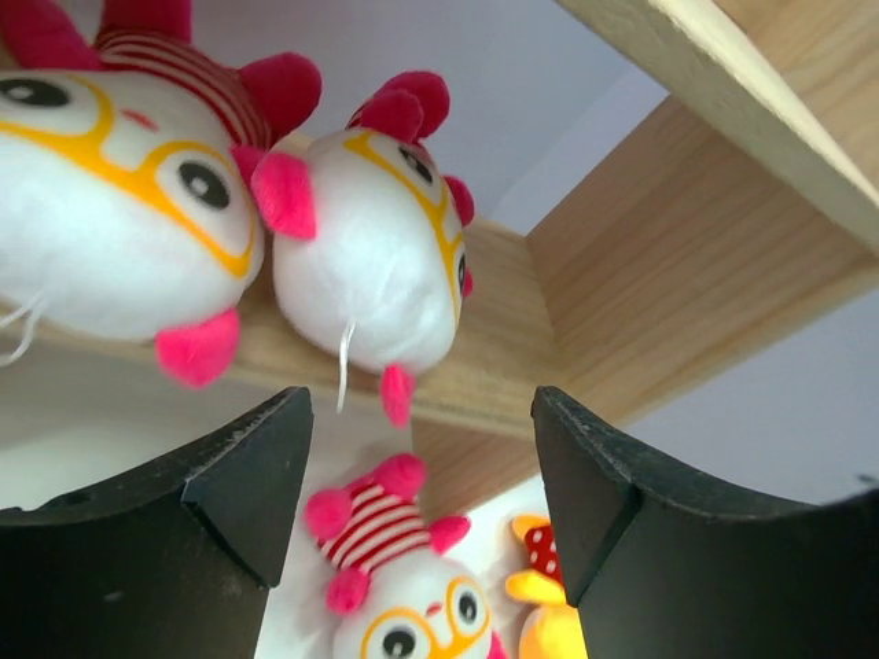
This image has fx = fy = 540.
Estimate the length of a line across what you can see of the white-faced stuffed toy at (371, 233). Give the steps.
Real span: about 12.6 cm
Edges: (347, 128), (410, 401)
Span in the image = sqrt((410 - 347)^2 + (401 - 128)^2) = 280 px
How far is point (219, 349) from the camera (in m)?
0.223
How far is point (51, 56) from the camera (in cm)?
21.0
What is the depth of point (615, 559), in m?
0.081
